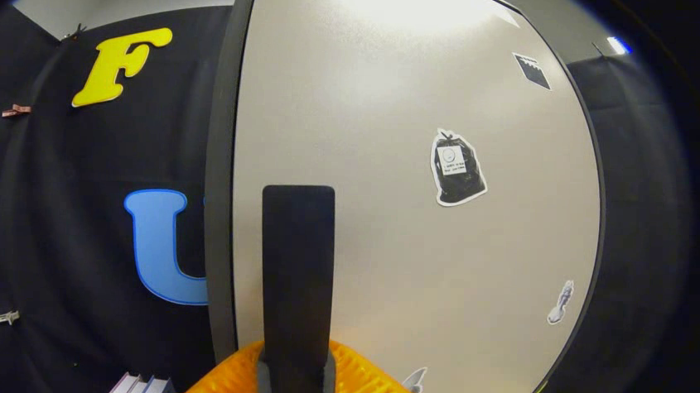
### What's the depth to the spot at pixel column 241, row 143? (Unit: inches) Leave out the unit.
5

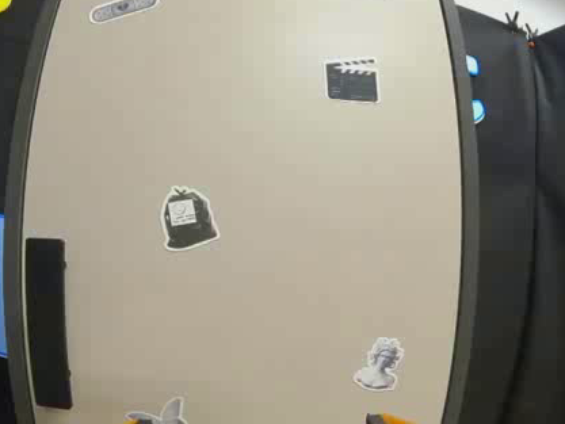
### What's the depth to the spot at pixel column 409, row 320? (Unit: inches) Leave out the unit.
13

